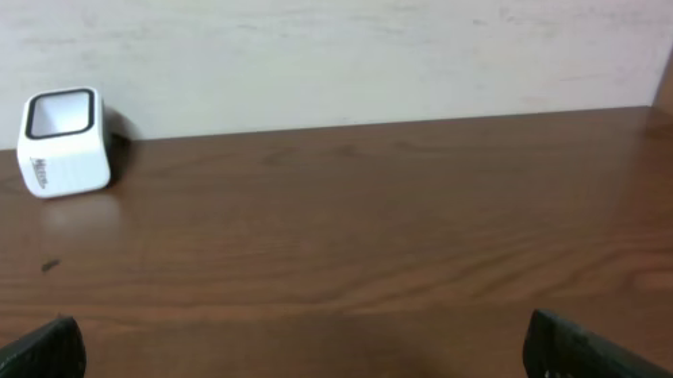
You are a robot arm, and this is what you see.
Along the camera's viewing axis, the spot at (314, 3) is 52.7cm out.
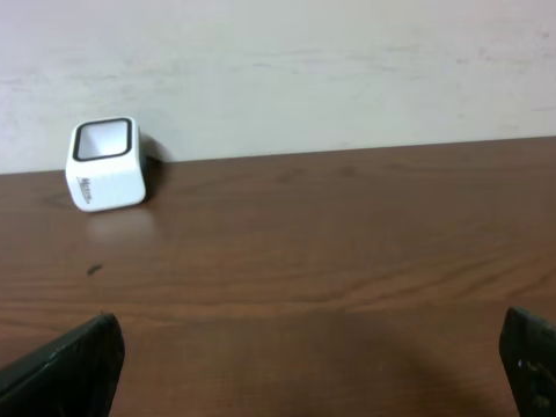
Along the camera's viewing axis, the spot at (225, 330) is 30.9cm out.
